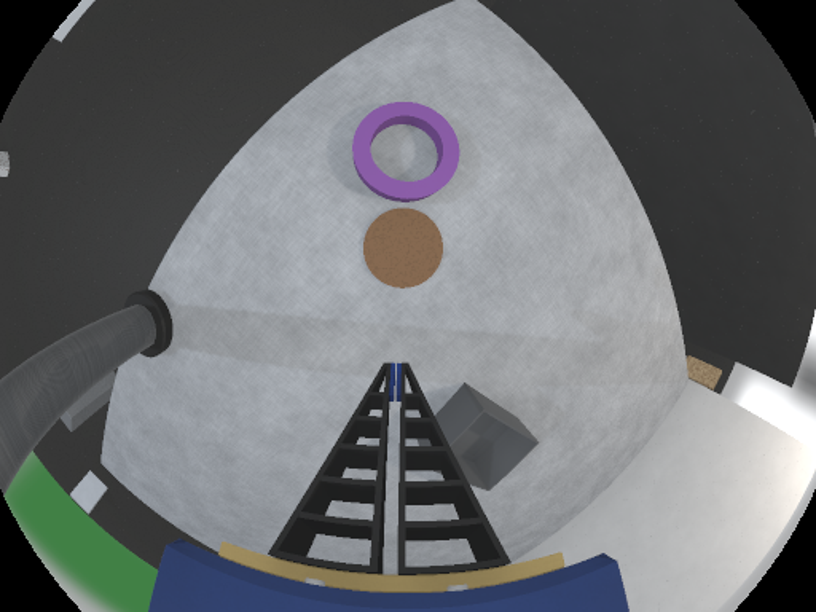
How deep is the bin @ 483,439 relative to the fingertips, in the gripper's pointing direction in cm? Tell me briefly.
11.4 cm forward.

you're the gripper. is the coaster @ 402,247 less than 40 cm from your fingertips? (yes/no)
yes

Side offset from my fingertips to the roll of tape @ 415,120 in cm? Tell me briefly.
Just about 1.4 cm right.

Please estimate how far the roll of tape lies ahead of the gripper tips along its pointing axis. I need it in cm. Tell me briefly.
Still 21.7 cm.

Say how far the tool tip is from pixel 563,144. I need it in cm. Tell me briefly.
37.5 cm, roughly.

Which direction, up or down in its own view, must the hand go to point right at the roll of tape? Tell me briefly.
Up, in the image.

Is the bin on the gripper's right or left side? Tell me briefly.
For the bin, it's right.

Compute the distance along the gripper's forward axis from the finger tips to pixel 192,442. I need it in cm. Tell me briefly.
About 5.0 cm.

